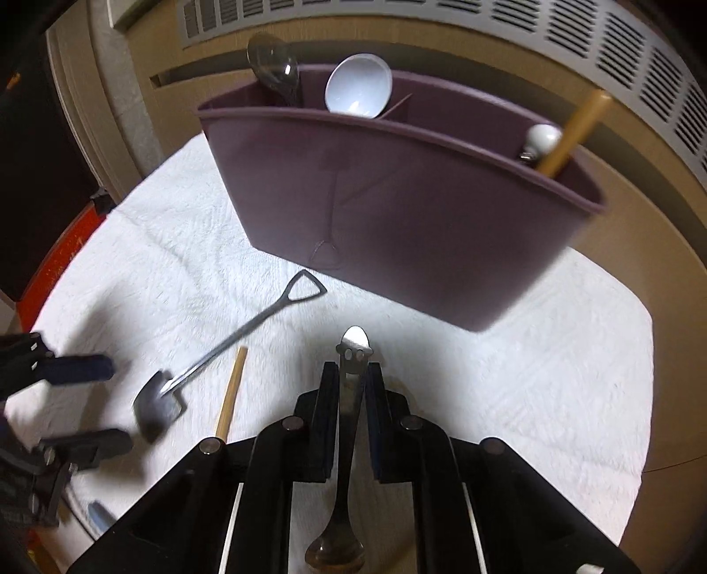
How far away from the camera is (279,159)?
109 mm

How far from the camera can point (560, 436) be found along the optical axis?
118 mm

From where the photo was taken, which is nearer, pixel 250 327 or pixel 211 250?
pixel 250 327

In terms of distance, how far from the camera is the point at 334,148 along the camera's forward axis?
0.09m

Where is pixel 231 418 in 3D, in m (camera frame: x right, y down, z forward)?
(-0.067, 0.067, 0.131)

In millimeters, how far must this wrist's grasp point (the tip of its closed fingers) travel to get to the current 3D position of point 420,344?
46

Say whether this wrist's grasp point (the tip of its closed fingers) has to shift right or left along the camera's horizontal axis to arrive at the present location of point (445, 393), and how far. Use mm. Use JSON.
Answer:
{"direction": "right", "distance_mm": 50}

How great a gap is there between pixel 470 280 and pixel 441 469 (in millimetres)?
90

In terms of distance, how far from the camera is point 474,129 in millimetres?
119

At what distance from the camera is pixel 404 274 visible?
0.464 feet

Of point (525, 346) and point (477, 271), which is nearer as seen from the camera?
point (477, 271)

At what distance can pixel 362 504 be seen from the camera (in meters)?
0.11

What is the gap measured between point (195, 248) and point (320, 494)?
192mm

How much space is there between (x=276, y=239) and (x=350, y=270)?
0.172 feet

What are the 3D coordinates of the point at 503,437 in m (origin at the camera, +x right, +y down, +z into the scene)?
(0.086, 0.079, 0.123)

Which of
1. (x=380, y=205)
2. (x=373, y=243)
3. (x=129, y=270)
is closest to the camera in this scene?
(x=380, y=205)

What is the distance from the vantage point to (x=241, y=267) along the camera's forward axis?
0.585 ft

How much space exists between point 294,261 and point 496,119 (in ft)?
0.51

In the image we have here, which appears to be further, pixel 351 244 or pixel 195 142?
pixel 195 142

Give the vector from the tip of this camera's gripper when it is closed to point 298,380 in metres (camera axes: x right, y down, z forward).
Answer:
(-0.031, 0.008, 0.013)

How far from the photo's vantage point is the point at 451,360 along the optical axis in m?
0.15

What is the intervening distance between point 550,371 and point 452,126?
164 millimetres

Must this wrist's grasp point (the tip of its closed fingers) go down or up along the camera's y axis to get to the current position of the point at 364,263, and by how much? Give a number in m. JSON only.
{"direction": "up", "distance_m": 0.056}

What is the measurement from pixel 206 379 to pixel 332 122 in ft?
0.49

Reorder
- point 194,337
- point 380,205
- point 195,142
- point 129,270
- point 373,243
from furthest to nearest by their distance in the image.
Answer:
point 195,142
point 129,270
point 194,337
point 373,243
point 380,205

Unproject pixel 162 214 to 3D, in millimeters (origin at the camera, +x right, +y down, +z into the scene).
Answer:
(-186, -84, 211)

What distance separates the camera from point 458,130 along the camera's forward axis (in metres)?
0.12
